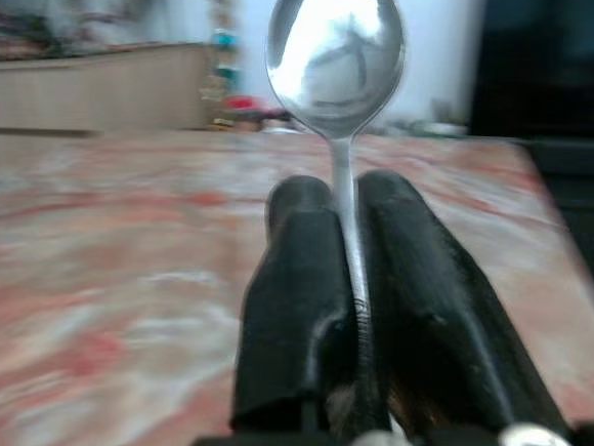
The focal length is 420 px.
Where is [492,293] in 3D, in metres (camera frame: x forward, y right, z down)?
(0.070, 0.033, 0.012)

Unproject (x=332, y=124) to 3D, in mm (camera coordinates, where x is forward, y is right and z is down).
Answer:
(107, 9, -26)

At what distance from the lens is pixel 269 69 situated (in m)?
0.114

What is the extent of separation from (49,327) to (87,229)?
203 mm

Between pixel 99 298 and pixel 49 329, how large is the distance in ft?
0.154

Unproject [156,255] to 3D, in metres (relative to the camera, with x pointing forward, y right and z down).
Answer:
(0.434, -0.147, 0.034)

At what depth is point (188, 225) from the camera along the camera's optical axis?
0.501 m

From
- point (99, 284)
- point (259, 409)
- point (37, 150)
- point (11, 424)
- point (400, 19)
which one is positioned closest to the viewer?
point (259, 409)

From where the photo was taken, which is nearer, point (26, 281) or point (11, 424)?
point (11, 424)

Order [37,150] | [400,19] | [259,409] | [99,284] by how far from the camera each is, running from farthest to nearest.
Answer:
1. [37,150]
2. [99,284]
3. [400,19]
4. [259,409]

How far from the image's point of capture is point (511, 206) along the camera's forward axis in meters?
0.532

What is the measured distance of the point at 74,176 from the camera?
30.87 inches

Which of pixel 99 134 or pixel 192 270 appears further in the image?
pixel 99 134

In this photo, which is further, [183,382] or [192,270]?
[192,270]

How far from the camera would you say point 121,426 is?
0.243 meters

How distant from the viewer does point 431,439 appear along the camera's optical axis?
5.9cm

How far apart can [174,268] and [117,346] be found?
0.112m

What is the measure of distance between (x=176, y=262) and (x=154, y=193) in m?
0.242

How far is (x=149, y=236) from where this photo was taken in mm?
480

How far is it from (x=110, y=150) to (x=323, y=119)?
0.883m

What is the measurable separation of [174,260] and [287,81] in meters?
0.344

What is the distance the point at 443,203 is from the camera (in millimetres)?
537

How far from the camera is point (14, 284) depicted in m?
0.390
